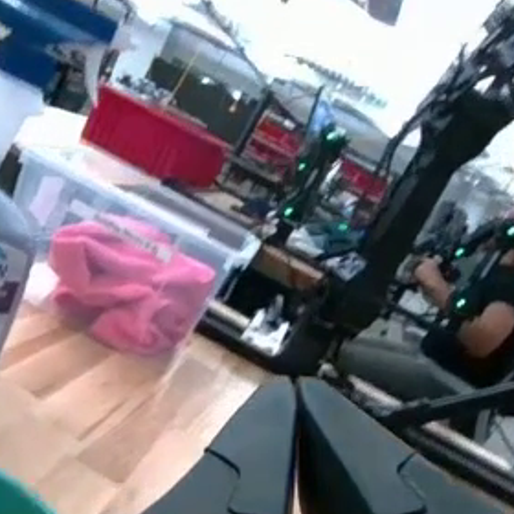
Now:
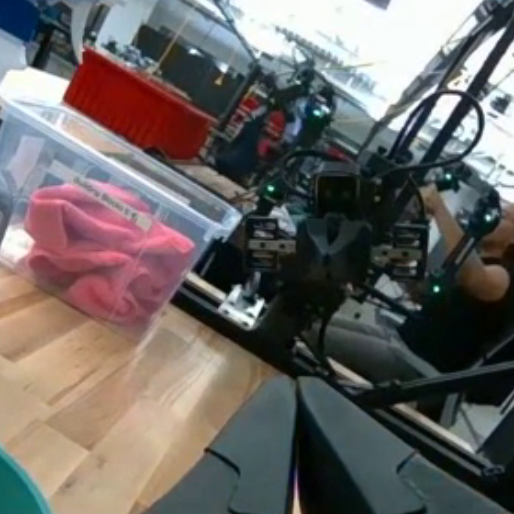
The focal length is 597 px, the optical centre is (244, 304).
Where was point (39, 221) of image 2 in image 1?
[62, 258]
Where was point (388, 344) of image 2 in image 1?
[416, 361]
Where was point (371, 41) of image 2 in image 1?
[381, 59]
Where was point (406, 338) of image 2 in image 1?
[433, 354]
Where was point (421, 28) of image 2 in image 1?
[431, 42]
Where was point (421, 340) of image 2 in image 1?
[448, 355]
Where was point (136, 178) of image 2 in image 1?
[155, 212]
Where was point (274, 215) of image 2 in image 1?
[294, 237]
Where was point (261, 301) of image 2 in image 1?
[285, 325]
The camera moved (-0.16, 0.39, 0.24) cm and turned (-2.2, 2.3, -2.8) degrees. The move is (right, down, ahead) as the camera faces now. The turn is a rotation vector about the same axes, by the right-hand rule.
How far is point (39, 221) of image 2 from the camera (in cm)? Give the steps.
Same point in image 1: (62, 258)
Lens distortion: small
Corrected for the turn = (62, 258) rotated by (2.2, -2.3, 2.8) degrees = (38, 225)
Disparity in y = 225 - 221 = 4 px, too small to triangulate
Estimated depth ≈ 59.0 cm
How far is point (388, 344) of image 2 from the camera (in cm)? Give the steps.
Same point in image 1: (416, 361)
Lens distortion: small
Corrected for the turn = (416, 361) rotated by (2.2, -2.3, 2.8) degrees = (387, 345)
Disparity in x = 387 - 388 = -1 px, too small to triangulate
Estimated depth ≈ 236.9 cm
